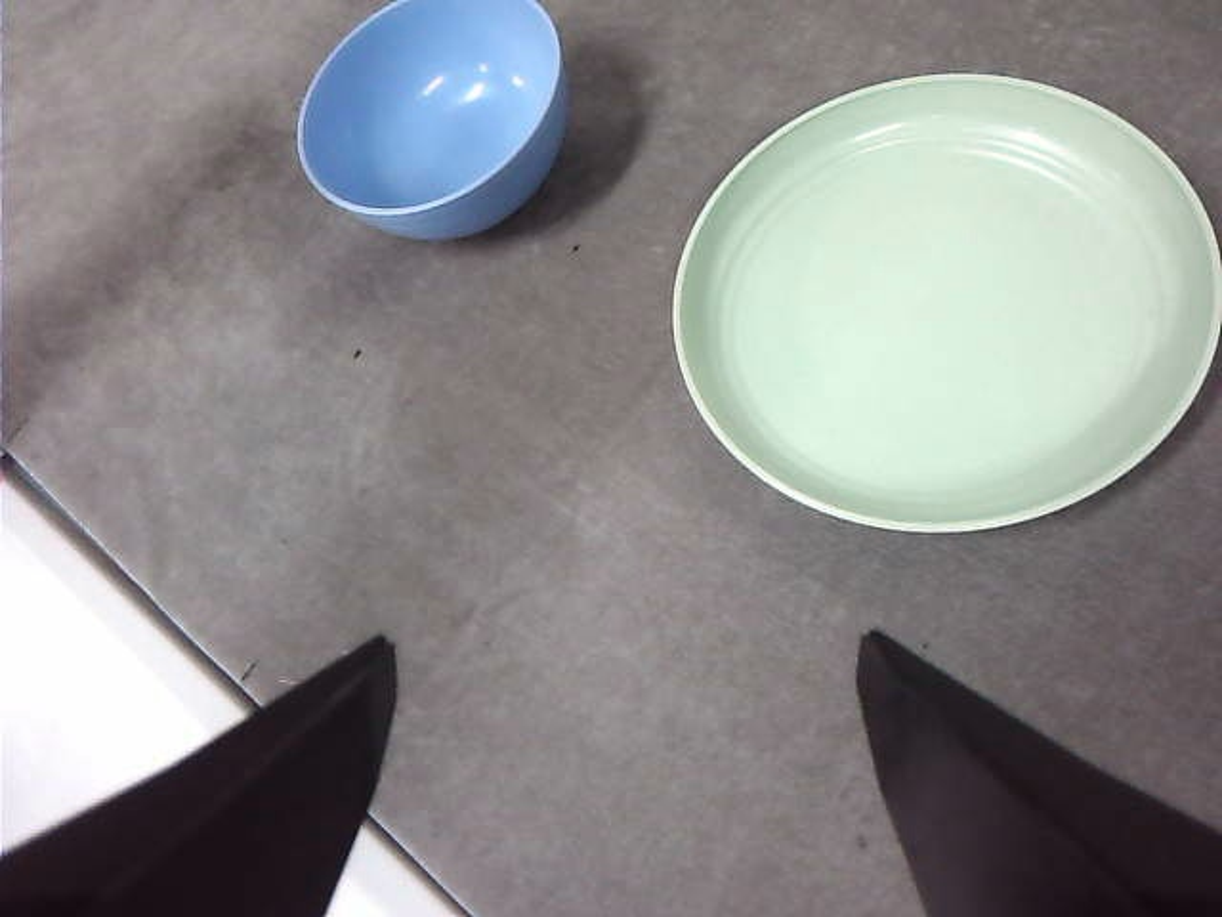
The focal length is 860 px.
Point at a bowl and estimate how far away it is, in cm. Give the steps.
Location: (430, 125)
Endpoints: (300, 119), (566, 119)
Apparent span = 566 − 300 = 266 px
Real span ≈ 13.3 cm
Depth = focal length × real span / apparent span = 860 × 13.3 / 266 = 43.0 cm
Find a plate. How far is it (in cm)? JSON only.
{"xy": [948, 291], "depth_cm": 35.4}
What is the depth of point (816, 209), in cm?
38.2
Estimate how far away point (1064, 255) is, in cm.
34.5
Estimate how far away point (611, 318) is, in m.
0.400
